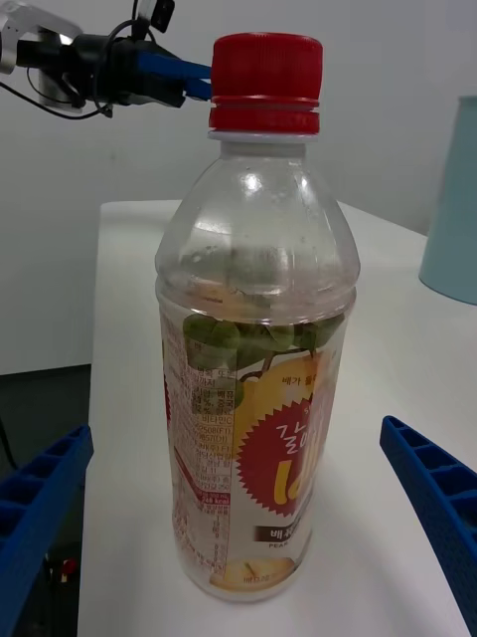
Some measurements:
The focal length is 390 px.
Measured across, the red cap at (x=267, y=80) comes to 3.0 cm.
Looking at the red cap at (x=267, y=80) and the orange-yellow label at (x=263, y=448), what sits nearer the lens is the red cap.
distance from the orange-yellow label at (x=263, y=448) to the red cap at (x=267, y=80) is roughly 10.8 cm
